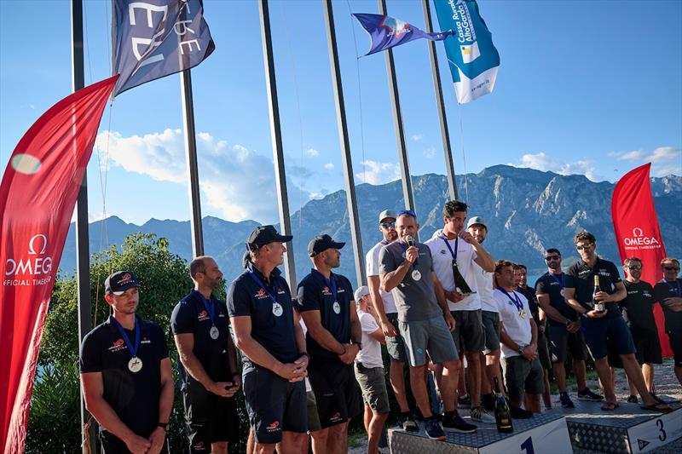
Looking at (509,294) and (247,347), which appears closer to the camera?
(247,347)

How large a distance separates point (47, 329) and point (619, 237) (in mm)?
12466

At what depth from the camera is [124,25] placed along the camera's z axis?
4.96 meters

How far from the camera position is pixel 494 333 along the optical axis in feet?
17.1

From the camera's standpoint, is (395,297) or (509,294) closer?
(395,297)

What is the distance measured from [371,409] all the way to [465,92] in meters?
6.17

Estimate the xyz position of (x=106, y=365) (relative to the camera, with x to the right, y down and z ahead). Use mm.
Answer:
(-1501, 892, 3092)

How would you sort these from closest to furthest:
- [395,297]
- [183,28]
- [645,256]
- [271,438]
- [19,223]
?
[271,438], [19,223], [395,297], [183,28], [645,256]

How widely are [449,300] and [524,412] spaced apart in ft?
4.72

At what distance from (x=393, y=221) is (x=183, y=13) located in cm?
336

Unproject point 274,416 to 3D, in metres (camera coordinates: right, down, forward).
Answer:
(-0.45, 1.28, 3.26)

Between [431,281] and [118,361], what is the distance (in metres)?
2.77

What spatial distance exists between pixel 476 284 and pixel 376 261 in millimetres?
1095

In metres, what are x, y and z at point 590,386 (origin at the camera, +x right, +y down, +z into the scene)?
(4.38, 2.80, 8.46)

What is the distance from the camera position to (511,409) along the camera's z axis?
5.18 meters

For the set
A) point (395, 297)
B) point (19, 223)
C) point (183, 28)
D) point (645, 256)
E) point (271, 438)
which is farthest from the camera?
point (645, 256)

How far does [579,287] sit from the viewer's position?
611 cm

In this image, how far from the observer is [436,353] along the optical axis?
440 cm

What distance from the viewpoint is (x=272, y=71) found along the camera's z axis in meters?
6.82

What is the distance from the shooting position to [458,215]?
488cm

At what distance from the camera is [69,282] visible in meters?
12.8

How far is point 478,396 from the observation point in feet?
16.1

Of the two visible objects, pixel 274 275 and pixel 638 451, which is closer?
pixel 274 275
